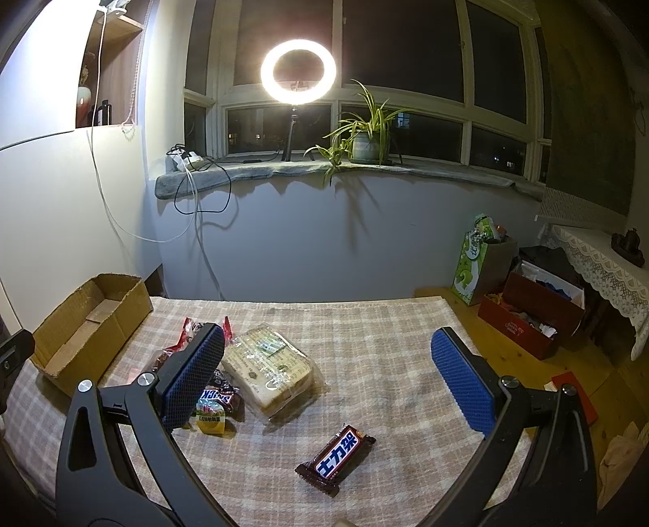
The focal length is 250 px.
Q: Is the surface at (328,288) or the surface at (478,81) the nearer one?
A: the surface at (328,288)
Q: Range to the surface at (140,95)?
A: approx. 21.2 inches
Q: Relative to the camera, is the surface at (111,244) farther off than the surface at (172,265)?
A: no
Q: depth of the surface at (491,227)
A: approx. 28.2 inches
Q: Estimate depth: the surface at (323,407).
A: approx. 9.7 inches
